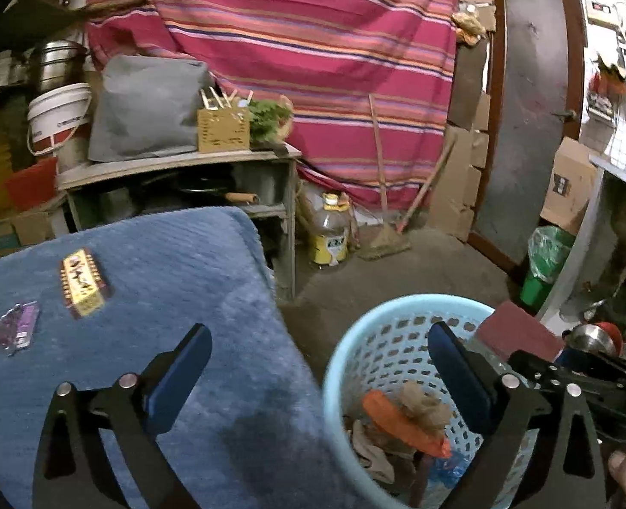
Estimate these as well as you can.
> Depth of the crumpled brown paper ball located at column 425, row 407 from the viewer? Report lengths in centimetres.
Approx. 28.3 cm
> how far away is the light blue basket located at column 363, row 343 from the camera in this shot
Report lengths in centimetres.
Approx. 24.0 cm
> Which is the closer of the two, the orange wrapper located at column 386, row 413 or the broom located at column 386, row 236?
The orange wrapper
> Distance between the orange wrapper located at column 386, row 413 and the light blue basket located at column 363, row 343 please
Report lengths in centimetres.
Approx. 12.5 cm
